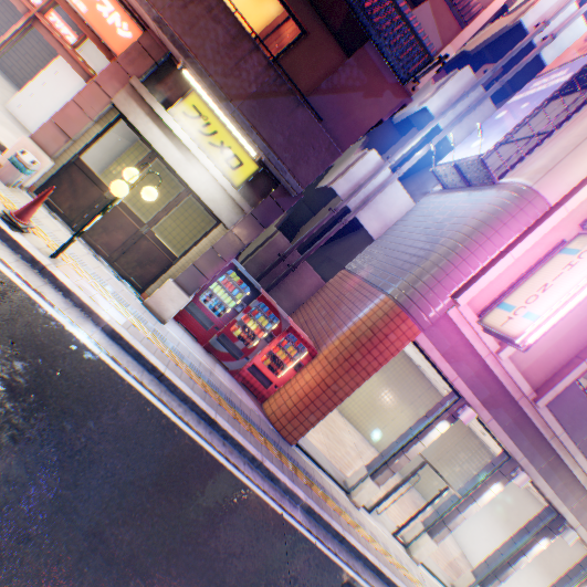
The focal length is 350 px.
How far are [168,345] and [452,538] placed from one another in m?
18.6

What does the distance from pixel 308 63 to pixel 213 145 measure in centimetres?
290

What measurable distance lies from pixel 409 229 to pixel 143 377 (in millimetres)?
9332

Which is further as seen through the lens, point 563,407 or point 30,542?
point 563,407

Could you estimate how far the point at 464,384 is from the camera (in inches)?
383

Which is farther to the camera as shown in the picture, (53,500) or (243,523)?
(243,523)

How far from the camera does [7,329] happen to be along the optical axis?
15.6ft

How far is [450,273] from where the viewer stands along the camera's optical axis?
8965 millimetres

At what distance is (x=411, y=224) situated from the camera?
12062mm

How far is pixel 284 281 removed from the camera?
13515 millimetres

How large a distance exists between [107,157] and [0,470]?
8.38 metres

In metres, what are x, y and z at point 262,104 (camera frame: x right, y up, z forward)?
(-0.59, 3.66, 6.64)

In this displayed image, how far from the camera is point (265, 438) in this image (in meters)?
8.42

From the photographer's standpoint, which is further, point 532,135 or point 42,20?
point 532,135

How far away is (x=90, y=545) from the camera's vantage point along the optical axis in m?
3.73

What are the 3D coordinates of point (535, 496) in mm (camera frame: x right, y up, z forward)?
(11274, -9402, 16826)

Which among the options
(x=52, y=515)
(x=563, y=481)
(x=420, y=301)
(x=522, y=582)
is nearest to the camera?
(x=52, y=515)

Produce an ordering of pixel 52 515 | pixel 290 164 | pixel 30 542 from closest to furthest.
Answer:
pixel 30 542, pixel 52 515, pixel 290 164

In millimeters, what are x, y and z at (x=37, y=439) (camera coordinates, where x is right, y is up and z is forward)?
(-2831, -1598, 4045)

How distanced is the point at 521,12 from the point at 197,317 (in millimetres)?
16409

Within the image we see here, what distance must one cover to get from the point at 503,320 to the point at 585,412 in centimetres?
483

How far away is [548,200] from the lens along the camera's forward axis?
877cm

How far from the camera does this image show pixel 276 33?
785cm
